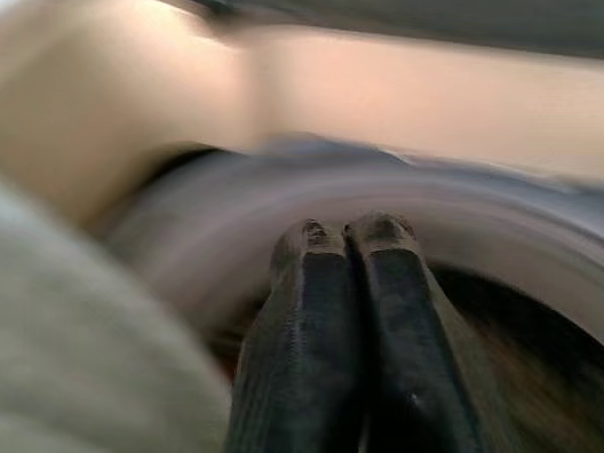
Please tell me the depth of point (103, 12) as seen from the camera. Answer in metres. 0.222 metres
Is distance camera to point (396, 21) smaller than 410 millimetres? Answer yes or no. Yes
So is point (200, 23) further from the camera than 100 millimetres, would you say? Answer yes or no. Yes
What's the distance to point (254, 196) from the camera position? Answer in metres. 0.297 metres
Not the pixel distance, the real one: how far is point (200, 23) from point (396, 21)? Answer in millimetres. 96 millimetres
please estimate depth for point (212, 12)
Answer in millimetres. 226 millimetres
